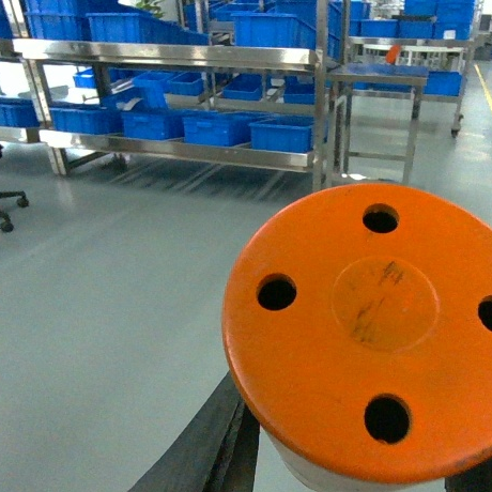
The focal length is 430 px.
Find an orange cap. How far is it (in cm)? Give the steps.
Pixel: (384, 321)
Edges: (386, 185), (386, 482)
Size in the image = 482 − 185 = 297 px
True size ≈ 4.5 cm
Depth = focal length × true size / size in the image = 430 × 4.5 / 297 = 6.5 cm
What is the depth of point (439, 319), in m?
0.06
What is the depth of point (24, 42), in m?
2.52
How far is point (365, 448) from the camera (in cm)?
6.2
